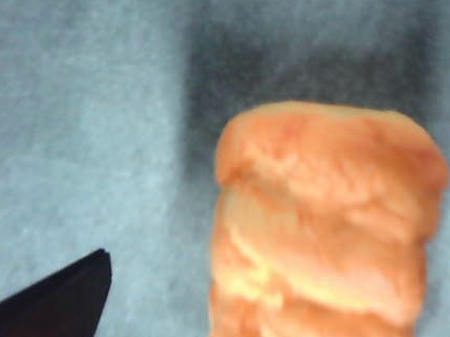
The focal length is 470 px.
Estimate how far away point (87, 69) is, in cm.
15.2
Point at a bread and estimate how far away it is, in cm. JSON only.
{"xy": [326, 216], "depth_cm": 10.8}
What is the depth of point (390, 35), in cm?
13.7
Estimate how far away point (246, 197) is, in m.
0.11
